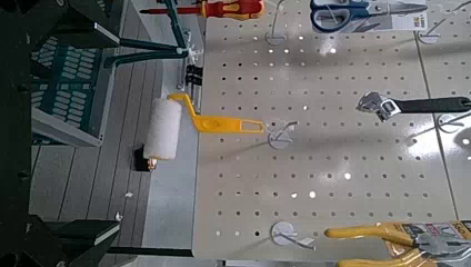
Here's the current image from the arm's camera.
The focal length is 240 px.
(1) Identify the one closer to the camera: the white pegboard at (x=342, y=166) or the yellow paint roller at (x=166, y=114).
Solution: The yellow paint roller is closest.
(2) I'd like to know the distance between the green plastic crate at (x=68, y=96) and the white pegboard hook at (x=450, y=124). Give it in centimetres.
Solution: Looks like 59.7 centimetres.
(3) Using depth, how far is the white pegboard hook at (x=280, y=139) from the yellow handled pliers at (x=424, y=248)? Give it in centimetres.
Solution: My estimate is 22.5 centimetres.
